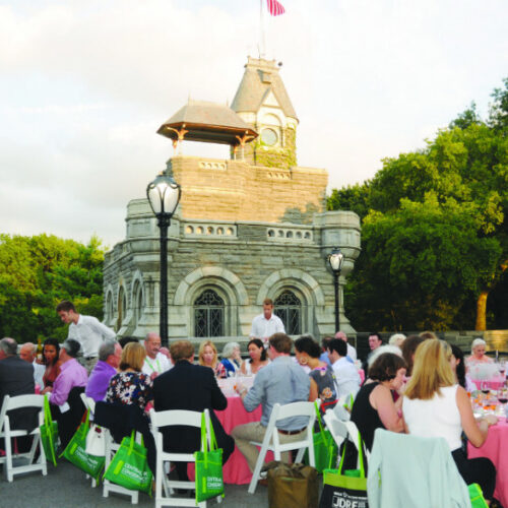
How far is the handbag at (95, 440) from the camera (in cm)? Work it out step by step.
Opposite edges: (96, 425), (95, 456)
Actual size ≈ 34.6 cm
Size in pixels = √((96 - 95)² + (456 - 425)²) = 31 px
Focal length ≈ 580 px
Distance = focal length · actual size / size in pixels = 580 · 34.6 / 31 = 647.4 cm
